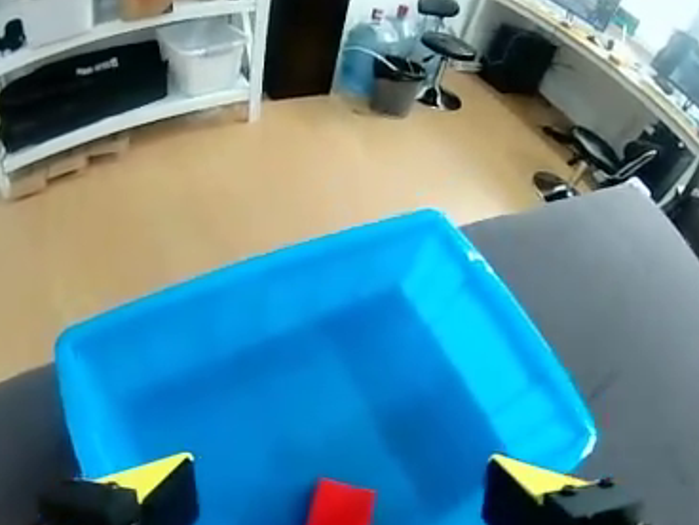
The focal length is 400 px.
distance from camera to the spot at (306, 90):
6 ft
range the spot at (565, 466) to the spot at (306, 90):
6 ft
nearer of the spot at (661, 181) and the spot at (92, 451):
the spot at (92, 451)
